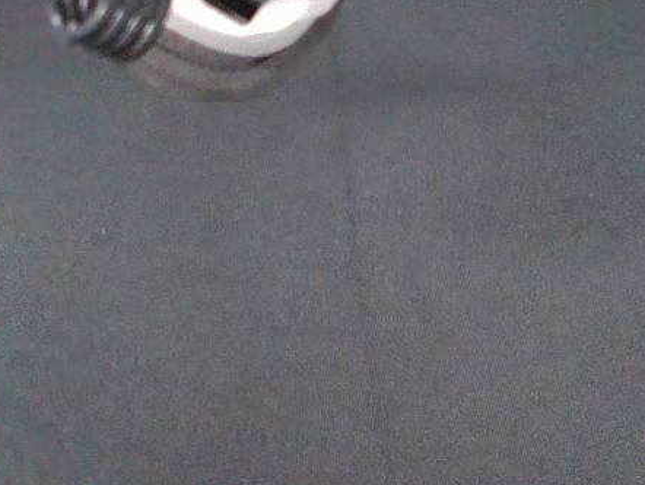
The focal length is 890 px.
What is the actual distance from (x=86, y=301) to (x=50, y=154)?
0.07m

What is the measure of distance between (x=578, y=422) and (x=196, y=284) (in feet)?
0.40

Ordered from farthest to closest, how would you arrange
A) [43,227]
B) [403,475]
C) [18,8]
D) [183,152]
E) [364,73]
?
[18,8]
[364,73]
[183,152]
[43,227]
[403,475]

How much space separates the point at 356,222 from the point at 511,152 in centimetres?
6.4

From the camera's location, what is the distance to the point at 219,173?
12.21 inches

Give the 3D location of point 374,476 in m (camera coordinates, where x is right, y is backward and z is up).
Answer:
(0.014, -0.236, -0.062)

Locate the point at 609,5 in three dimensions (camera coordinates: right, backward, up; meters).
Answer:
(0.118, -0.366, 0.098)

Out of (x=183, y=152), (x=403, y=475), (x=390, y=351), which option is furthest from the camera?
(x=183, y=152)

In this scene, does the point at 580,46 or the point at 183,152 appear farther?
the point at 580,46

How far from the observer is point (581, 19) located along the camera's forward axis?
0.36 meters

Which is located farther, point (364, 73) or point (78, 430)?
point (364, 73)

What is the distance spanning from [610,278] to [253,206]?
118 mm

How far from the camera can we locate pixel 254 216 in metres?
0.30

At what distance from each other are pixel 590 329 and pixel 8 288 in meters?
0.18

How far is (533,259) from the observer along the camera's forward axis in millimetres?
281

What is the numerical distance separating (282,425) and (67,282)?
85 millimetres

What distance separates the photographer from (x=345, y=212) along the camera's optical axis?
0.30 metres

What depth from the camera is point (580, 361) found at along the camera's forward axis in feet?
0.84

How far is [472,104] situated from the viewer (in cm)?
33.0

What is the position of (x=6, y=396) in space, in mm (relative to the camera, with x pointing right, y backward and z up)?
(-88, -256, -43)

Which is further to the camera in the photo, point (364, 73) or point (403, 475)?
point (364, 73)

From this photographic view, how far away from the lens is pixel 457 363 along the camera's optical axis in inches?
10.14

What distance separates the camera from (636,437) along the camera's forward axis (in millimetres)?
240
